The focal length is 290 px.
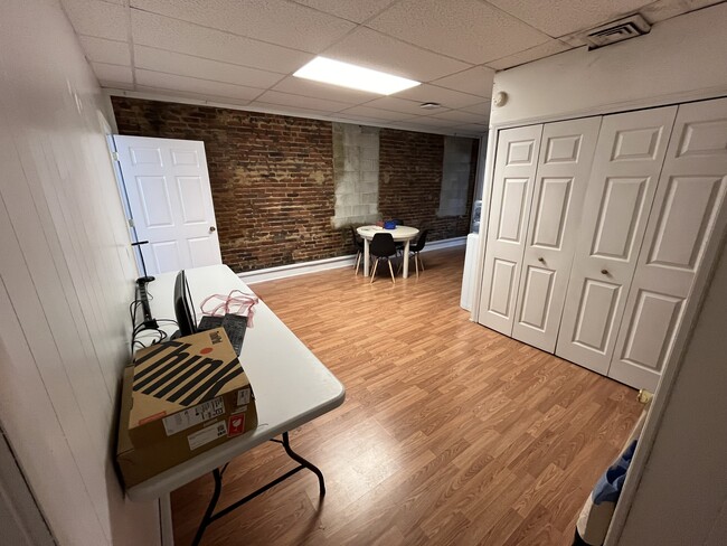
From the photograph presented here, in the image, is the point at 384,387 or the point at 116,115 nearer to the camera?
the point at 384,387

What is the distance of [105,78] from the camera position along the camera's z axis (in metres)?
2.87

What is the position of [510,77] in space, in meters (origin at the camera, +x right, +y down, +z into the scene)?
(1.29, -1.71, 2.58)

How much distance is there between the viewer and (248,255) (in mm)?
4586

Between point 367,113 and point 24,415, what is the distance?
4857 mm

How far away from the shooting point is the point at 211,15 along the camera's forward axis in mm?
1761

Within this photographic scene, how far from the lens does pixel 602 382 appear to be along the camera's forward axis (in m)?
2.40

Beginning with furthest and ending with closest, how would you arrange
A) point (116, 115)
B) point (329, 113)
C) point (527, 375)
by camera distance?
point (329, 113) → point (116, 115) → point (527, 375)

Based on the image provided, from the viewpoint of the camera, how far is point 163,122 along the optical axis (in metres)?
3.62

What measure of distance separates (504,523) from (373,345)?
5.55 ft

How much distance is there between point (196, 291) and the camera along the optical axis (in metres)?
2.09

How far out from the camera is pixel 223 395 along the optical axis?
2.77 ft

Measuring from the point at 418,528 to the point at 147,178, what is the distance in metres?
4.05

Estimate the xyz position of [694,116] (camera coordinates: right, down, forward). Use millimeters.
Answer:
(2038, -962, 1813)

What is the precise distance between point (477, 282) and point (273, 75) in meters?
2.94

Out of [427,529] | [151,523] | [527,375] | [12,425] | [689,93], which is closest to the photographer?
[12,425]

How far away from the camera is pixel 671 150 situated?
75.6 inches

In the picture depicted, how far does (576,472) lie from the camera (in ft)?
5.43

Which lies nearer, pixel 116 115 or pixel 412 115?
pixel 116 115

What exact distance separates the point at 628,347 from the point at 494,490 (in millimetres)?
1666

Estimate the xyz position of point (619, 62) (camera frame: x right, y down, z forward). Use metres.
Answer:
(1.76, -1.46, 2.03)

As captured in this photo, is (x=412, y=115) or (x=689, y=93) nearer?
(x=689, y=93)

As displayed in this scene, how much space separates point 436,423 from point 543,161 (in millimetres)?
2301
